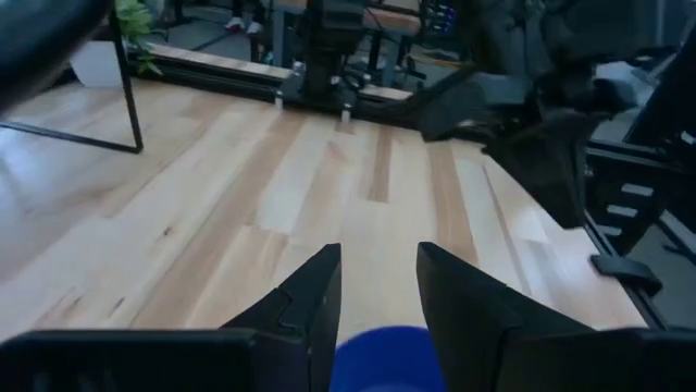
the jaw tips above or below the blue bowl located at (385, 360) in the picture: above
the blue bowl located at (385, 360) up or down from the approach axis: down
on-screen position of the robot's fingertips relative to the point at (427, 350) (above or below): above
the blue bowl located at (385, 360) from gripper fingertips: 13.7 cm
